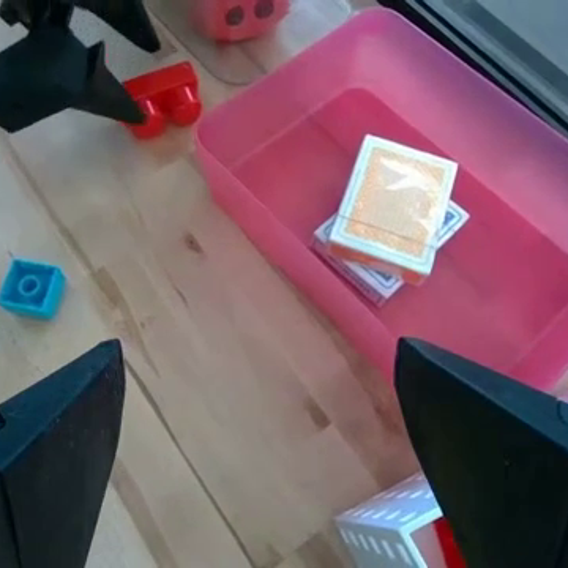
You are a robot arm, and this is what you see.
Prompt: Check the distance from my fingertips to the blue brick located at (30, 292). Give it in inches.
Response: 10.6

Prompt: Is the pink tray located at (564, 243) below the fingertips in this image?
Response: no

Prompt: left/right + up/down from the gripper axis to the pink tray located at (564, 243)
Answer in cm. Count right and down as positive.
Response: (23.3, 4.6)

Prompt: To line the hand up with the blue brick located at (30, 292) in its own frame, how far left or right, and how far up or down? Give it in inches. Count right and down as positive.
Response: (-5.4, 2.7)

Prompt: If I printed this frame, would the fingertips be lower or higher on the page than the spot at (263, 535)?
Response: higher

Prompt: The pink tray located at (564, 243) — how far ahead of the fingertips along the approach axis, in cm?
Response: 25.6

